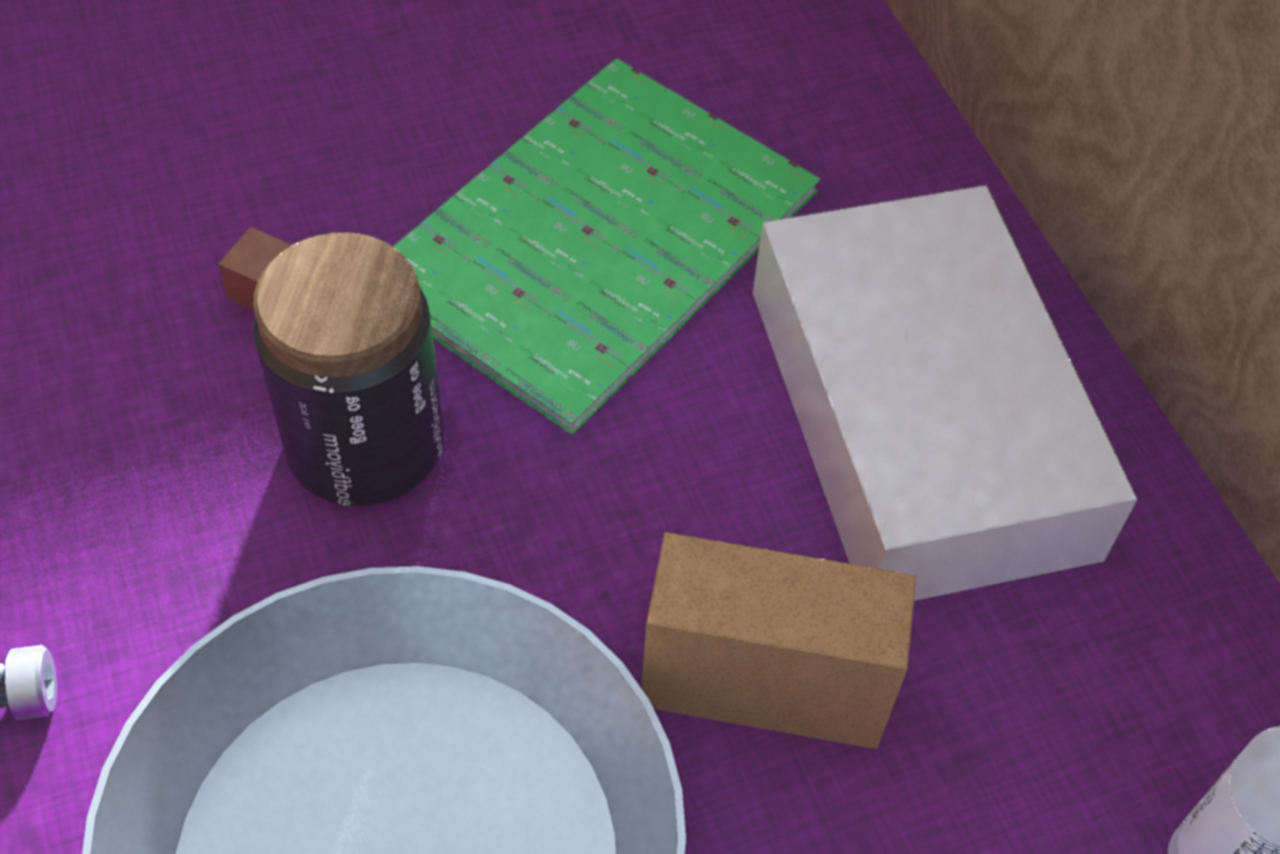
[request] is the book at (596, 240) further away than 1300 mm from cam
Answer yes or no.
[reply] No.
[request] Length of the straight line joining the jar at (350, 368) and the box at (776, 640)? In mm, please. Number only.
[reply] 214
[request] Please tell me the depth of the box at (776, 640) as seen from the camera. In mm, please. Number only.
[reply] 672
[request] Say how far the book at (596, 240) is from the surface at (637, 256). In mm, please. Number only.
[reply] 24
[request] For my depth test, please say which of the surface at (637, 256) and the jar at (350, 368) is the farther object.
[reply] surface at (637, 256)
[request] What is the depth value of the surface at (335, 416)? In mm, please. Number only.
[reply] 727
